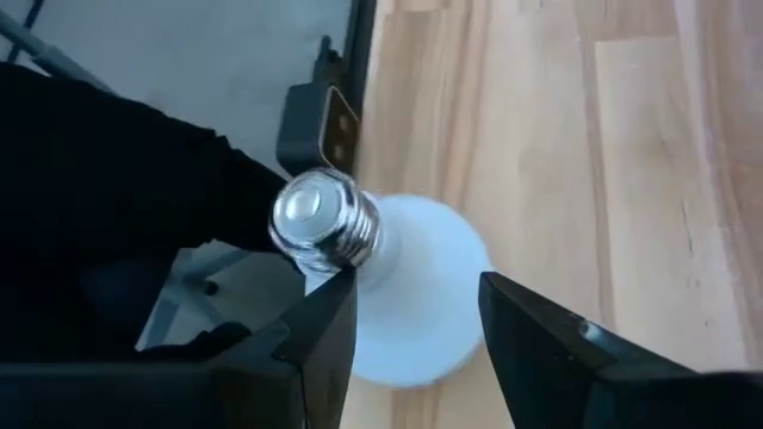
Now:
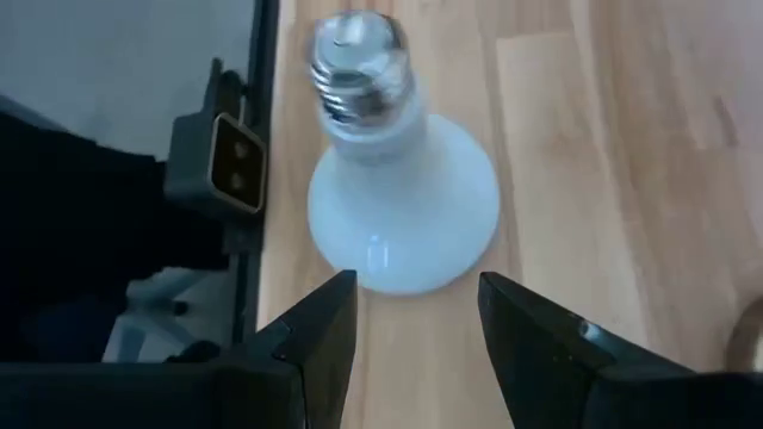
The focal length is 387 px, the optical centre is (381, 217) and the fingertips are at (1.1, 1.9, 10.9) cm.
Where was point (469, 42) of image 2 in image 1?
[566, 44]
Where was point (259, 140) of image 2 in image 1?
[356, 117]
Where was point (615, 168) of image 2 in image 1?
[716, 173]
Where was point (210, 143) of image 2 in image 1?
[322, 111]
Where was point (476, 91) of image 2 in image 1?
[572, 90]
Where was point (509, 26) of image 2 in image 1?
[610, 29]
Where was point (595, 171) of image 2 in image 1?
[694, 174]
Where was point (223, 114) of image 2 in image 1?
[334, 87]
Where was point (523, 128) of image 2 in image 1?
[620, 129]
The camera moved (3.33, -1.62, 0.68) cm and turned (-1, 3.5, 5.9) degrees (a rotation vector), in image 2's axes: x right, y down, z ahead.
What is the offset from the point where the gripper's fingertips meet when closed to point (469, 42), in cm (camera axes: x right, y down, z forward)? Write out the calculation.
Match in image 1: (566, 44)
Lens distortion: small
Corrected for the turn = (566, 44) rotated by (1, -3.5, -5.9) degrees = (521, 24)
Shift in x = 521 - 469 = 52 px
Pixels from centre = 521 - 381 = 140 px
Depth = (focal length * move right - pixels from centre * move ahead) / shift = (387 * 3.33 - 140 * 0.68) / 52 = (1288.71 - 95.2) / 52 = 1193.51 / 52 = 23.0 cm
Right of the camera = (x - centre x) * depth / focal length = (469 - 381) * 23.0 / 387 = 5.2 cm
Down from the camera = (y - centre y) * depth / focal length = (42 - 217) * 23.0 / 387 = -10.4 cm
Offset = (right, down, depth) - fingertips = (5.2, -10.4, 23.0) - (1.1, 1.9, 10.9) = (4.1, -12.3, 12.1) cm
If I closed now, would that point be between the fingertips? no
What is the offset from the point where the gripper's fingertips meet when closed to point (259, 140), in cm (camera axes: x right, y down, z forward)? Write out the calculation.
Match in image 1: (356, 117)
Lens distortion: small
Corrected for the turn = (356, 117) rotated by (1, -3.5, -5.9) degrees = (321, 113)
Shift in x = 321 - 259 = 62 px
Pixels from centre = 321 - 381 = -60 px
Depth = (focal length * move right - pixels from centre * move ahead) / shift = (387 * 3.33 - (-60) * 0.68) / 62 = (1288.71 - (-40.8)) / 62 = 1329.51 / 62 = 21.4 cm
Right of the camera = (x - centre x) * depth / focal length = (259 - 381) * 21.4 / 387 = -6.7 cm
Down from the camera = (y - centre y) * depth / focal length = (140 - 217) * 21.4 / 387 = -4.3 cm
Offset = (right, down, depth) - fingertips = (-6.7, -4.3, 21.4) - (1.1, 1.9, 10.9) = (-7.8, -6.2, 10.5) cm
If I closed now, would that point be between the fingertips? no
